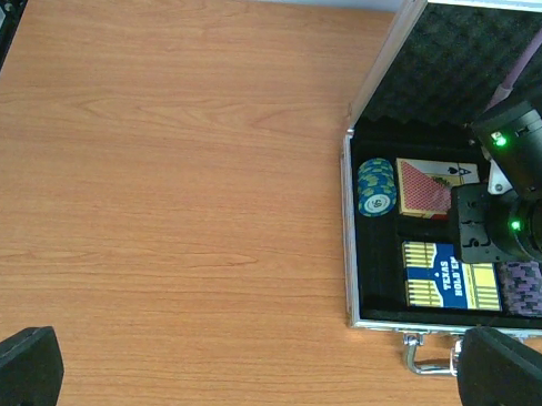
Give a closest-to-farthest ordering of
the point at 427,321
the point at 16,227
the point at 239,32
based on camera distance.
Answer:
the point at 427,321, the point at 16,227, the point at 239,32

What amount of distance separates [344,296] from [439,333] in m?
0.094

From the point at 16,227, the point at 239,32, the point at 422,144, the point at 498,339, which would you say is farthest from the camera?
the point at 239,32

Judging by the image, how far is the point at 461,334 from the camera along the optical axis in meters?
0.410

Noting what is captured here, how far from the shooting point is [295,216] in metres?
0.471

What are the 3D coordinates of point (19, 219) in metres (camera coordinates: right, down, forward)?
(-0.260, 0.017, 0.439)

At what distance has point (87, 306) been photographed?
410mm

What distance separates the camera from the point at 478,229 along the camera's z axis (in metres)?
0.361

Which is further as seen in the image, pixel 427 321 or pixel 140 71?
pixel 140 71

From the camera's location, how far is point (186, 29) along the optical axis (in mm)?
570

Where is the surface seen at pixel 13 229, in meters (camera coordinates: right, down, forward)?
(-0.263, 0.027, 0.434)

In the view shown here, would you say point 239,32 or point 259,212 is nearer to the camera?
point 259,212

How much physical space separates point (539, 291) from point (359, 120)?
239mm

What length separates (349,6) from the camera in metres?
0.618

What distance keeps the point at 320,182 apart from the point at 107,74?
0.293 metres

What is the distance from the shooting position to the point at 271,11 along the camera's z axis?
59.9cm

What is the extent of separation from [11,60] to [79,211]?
0.766 ft

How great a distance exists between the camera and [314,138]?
1.691 feet

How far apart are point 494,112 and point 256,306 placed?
0.268 metres

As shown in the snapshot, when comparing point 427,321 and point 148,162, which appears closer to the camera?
point 427,321

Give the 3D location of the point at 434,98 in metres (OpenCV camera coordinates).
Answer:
(0.155, -0.100, 0.415)

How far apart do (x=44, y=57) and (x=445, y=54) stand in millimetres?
465

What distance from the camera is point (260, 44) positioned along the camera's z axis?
1.869 ft
